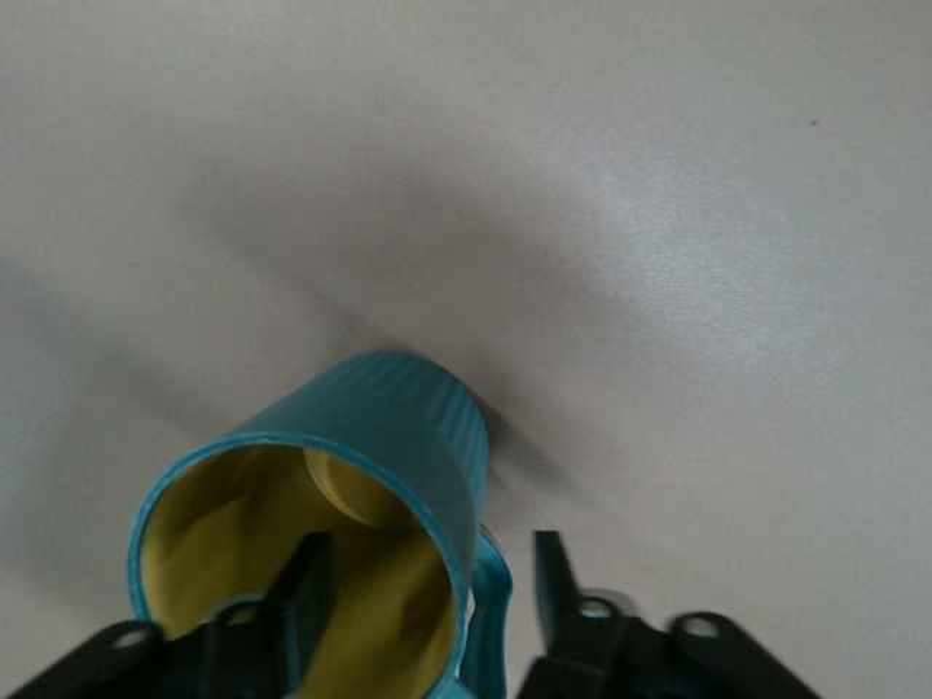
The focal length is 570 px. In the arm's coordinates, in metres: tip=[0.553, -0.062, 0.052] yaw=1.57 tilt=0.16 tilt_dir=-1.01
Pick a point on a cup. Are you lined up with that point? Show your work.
Cup: at (388, 437)
Spot straight below the gripper: (459, 477)
Error right in the picture ≈ -0.007 m
Error up in the picture ≈ 0.043 m
Picture right, in the arm's axes = (cos(yaw), sin(yaw)) = (cos(1.57), sin(1.57)) = (0.001, 1.000)
Picture up, in the arm's axes = (-sin(yaw), cos(yaw)) = (-1.000, 0.001)
Move = error right * picture right + error up * picture up = -0.007 * (0.001, 1.000) + 0.043 * (-1.000, 0.001) = (-0.043, -0.007) m
Goal = tip + move = (0.553, -0.062) + (-0.043, -0.007) = (0.510, -0.069) m
Distance to move = sqrt((-0.043)^2 + (-0.007)^2) = 0.044 m
Lined up (within 0.02 m)? 0.044 >= 0.02, so no
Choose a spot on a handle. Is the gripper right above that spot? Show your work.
Handle: at (491, 584)
Spot straight below the gripper: (459, 477)
Error right in the picture ≈ 0.013 m
Error up in the picture ≈ -0.034 m
Picture right, in the arm's axes = (cos(yaw), sin(yaw)) = (cos(1.57), sin(1.57)) = (0.001, 1.000)
Picture up, in the arm's axes = (-sin(yaw), cos(yaw)) = (-1.000, 0.001)
Move = error right * picture right + error up * picture up = 0.013 * (0.001, 1.000) + (-0.034) * (-1.000, 0.001) = (0.034, 0.013) m
Goal = tip + move = (0.553, -0.062) + (0.034, 0.013) = (0.587, -0.049) m
Distance to move = sqrt(0.034^2 + 0.013^2) = 0.036 m
Lined up (within 0.02 m)? 0.036 >= 0.02, so no
